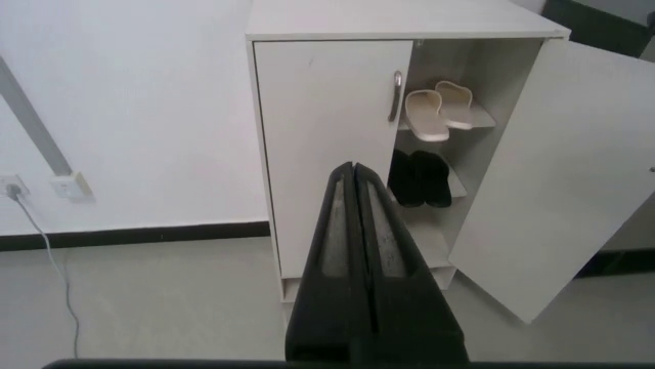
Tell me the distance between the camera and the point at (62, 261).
1.045 metres

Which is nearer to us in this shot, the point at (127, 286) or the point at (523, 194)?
the point at (523, 194)

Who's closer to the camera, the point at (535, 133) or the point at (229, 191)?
the point at (535, 133)

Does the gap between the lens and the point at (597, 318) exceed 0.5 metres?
yes

